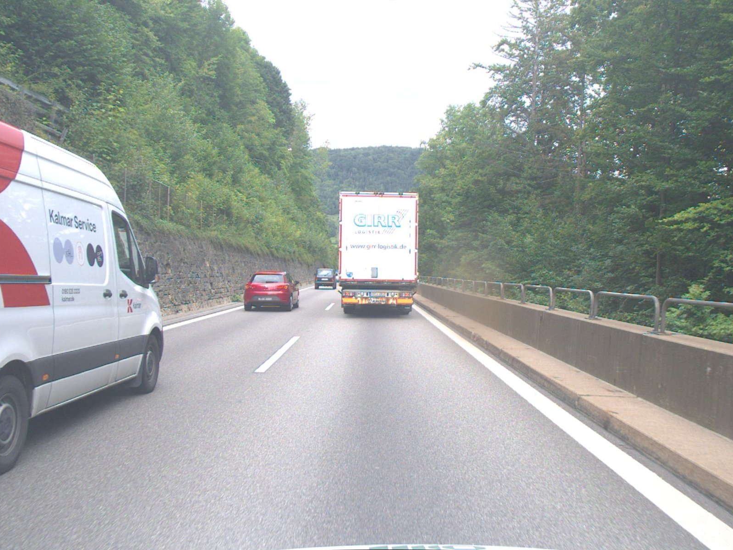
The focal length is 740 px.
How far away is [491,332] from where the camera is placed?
16.8 meters

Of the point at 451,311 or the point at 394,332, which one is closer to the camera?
the point at 394,332

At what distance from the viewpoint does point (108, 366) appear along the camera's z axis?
7571mm

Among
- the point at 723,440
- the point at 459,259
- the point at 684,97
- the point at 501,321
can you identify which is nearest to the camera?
the point at 723,440

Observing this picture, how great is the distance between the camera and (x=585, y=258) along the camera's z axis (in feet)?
94.3

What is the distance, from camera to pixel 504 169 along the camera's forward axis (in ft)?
170

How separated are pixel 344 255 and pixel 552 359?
1218cm

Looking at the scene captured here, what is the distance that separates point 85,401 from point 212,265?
77.3ft

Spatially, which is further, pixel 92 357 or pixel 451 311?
pixel 451 311

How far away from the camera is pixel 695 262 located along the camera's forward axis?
966 inches

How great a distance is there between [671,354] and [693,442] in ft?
5.91

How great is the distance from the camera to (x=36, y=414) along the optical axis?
5.93m

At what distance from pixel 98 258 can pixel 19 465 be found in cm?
230

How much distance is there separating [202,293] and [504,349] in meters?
16.8

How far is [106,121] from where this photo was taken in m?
25.3

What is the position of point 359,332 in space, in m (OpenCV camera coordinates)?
(-0.18, 1.35, 18.38)

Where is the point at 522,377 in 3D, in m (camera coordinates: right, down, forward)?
(2.28, 1.43, 10.80)

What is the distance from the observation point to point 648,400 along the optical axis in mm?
8044

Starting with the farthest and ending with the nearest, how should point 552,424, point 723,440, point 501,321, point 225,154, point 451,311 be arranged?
1. point 225,154
2. point 451,311
3. point 501,321
4. point 552,424
5. point 723,440

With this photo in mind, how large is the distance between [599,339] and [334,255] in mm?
13888

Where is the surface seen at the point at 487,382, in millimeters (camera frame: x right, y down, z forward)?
(1686, 1423, 10282)

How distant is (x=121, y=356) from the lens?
7.96 m

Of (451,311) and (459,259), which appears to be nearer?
(451,311)
